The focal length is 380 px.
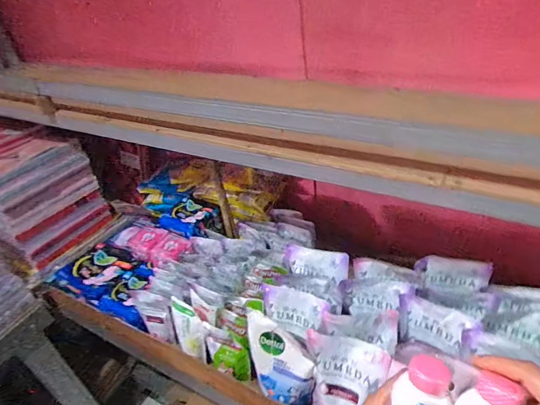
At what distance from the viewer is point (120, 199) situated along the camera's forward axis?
1.119 metres

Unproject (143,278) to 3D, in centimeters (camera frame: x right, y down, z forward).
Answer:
(-30.0, 18.1, 90.1)

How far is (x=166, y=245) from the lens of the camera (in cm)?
90.4

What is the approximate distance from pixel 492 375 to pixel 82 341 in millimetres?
1176

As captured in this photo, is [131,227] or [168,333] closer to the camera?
[168,333]

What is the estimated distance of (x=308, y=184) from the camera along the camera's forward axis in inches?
40.62

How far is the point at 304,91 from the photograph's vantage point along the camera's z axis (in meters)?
0.904

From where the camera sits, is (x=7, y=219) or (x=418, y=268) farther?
(x=7, y=219)

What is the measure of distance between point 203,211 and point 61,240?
0.396 meters

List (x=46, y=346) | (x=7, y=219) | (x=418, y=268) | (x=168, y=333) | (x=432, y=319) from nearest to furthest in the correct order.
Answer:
1. (x=432, y=319)
2. (x=418, y=268)
3. (x=168, y=333)
4. (x=7, y=219)
5. (x=46, y=346)

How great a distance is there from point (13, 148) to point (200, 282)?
2.129ft

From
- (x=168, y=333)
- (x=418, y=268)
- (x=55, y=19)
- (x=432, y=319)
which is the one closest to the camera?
(x=55, y=19)

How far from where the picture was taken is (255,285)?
83.6 cm

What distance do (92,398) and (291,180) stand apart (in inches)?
41.80

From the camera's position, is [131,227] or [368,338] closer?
[368,338]

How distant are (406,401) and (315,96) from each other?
2.318 ft

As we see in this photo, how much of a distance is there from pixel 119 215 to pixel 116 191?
7.0cm

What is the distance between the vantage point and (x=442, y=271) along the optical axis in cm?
72.5

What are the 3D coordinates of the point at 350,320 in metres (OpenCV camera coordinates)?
(0.141, 0.206, 0.663)

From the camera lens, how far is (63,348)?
44.39 inches

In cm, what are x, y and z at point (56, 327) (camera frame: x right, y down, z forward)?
(-59.1, 34.7, 105.2)

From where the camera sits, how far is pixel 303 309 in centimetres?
68.3

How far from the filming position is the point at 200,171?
1.062m
